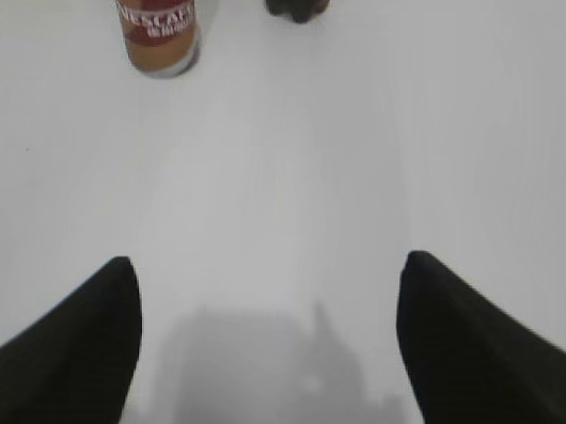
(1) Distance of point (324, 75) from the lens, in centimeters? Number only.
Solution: 36.6
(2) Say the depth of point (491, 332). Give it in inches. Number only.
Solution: 3.3
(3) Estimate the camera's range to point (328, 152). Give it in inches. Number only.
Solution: 13.1
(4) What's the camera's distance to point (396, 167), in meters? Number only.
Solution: 0.329
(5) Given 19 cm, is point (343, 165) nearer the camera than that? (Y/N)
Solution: N
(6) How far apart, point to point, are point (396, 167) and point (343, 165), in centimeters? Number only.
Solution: 3.3
